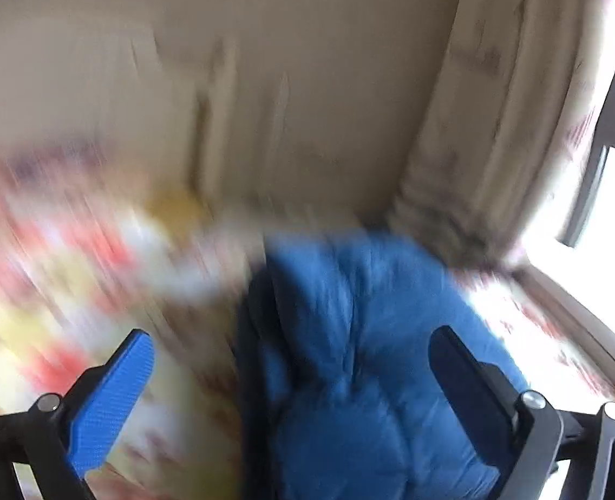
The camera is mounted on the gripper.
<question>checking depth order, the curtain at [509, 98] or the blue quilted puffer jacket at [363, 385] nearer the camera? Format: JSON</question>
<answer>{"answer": "blue quilted puffer jacket"}</answer>
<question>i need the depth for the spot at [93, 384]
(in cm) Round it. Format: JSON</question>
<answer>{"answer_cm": 7}</answer>
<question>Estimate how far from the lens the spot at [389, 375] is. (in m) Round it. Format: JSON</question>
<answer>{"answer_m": 0.20}</answer>
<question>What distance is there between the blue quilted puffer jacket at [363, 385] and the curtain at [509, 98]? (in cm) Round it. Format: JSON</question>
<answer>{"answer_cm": 86}</answer>
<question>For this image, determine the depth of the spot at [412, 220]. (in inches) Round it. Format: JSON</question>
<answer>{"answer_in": 41}</answer>
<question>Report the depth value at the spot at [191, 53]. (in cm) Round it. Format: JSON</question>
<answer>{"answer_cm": 98}</answer>
